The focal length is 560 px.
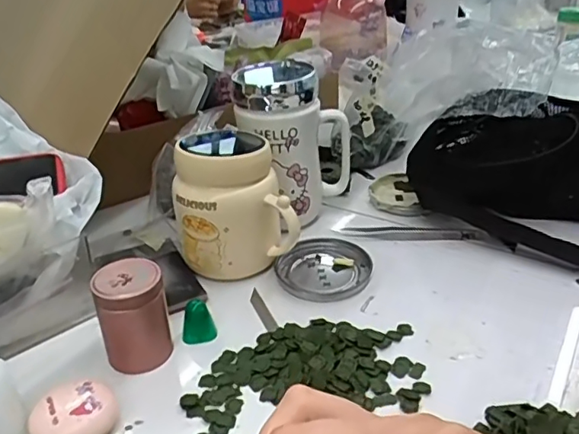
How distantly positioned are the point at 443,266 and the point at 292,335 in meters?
0.158

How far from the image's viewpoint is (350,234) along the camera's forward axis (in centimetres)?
51.1

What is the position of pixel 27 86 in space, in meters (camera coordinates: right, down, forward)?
(-0.250, -0.125, 0.534)

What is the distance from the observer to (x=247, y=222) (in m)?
0.437

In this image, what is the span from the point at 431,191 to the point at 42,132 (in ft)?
1.193

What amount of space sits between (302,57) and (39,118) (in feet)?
1.052

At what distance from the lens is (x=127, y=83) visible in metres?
0.472

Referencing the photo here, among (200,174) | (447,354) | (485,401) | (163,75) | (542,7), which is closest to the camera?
(485,401)

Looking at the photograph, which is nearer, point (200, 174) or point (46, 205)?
point (46, 205)

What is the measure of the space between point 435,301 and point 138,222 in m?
0.294

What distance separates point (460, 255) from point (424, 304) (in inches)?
3.38

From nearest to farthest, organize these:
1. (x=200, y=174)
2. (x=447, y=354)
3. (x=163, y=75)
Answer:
(x=447, y=354) → (x=200, y=174) → (x=163, y=75)

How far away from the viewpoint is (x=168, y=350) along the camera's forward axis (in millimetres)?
384

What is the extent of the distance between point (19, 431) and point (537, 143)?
0.452 metres

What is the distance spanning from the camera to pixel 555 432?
0.312 metres

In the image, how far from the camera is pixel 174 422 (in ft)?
1.115

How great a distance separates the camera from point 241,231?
436 mm

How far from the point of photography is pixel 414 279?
454mm

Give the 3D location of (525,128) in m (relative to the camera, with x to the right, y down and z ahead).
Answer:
(0.202, -0.076, 0.479)

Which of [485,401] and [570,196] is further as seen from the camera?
[570,196]

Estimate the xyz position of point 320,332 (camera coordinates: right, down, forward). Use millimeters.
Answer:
(22, 81, 393)

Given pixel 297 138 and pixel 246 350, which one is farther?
pixel 297 138

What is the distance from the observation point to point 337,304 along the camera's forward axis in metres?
0.432
